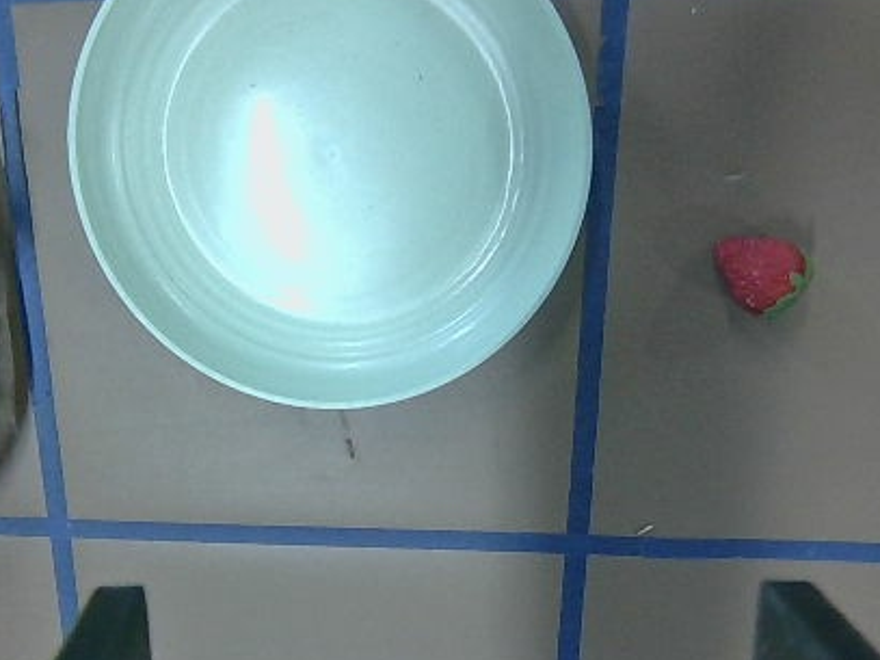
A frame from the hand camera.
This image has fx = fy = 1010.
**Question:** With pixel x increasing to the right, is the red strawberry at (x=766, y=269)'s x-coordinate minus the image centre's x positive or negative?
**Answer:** Positive

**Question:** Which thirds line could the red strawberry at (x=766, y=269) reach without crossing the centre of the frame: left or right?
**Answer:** Right

